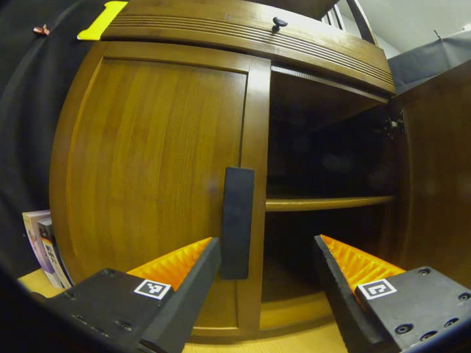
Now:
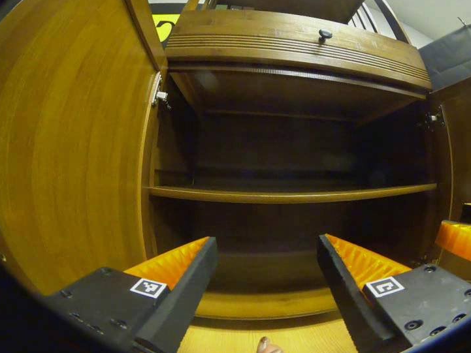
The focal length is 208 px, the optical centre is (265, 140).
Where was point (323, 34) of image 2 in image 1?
[277, 22]
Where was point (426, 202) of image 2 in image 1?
[383, 216]
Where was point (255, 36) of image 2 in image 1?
[202, 19]
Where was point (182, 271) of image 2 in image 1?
on the gripper
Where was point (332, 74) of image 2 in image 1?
[283, 65]
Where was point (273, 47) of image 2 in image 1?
[219, 31]
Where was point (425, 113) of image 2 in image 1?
[386, 118]
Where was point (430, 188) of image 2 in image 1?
[389, 200]
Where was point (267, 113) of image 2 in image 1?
hidden
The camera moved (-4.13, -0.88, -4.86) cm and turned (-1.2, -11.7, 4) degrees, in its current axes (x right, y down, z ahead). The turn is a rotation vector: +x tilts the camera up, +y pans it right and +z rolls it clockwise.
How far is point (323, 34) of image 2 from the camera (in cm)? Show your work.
Same point in image 1: (277, 22)
Lens distortion: too large to triangulate
Estimated depth ≈ 32.8 cm
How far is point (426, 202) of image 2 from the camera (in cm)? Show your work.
Same point in image 1: (383, 216)
Lens distortion: too large to triangulate
Estimated depth ≈ 35.7 cm
